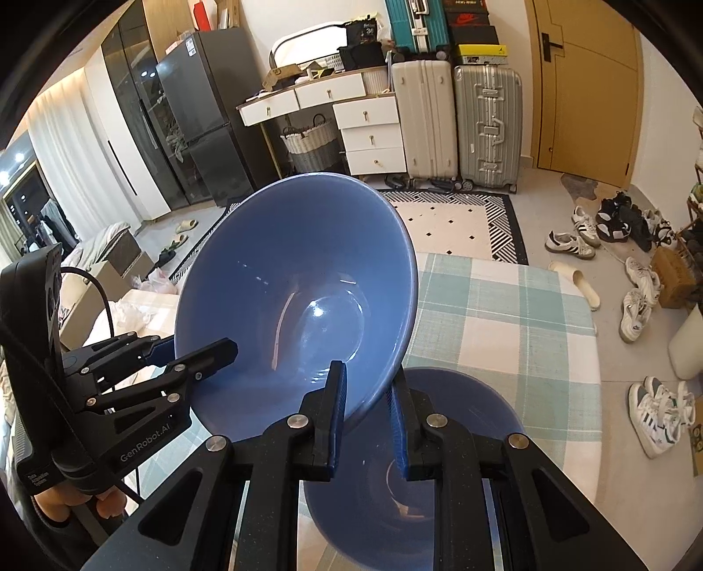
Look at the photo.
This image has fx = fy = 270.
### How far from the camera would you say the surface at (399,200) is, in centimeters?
149.1 centimeters

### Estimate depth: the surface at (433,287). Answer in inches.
16.0 inches

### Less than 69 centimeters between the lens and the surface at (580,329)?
yes

